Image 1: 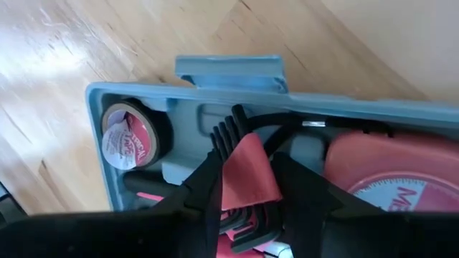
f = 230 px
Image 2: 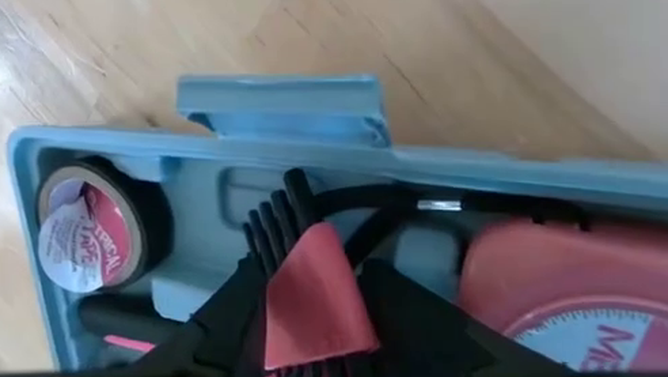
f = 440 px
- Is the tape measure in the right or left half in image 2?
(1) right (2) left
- 1
